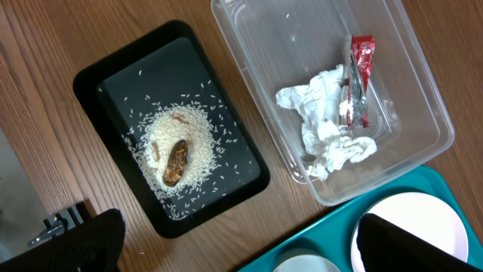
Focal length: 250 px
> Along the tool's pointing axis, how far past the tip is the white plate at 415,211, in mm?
231
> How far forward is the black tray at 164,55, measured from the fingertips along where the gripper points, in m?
0.313
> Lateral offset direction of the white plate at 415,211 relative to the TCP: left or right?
right
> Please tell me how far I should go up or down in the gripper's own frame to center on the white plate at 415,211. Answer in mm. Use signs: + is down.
210
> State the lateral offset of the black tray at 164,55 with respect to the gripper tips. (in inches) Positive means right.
-4.6
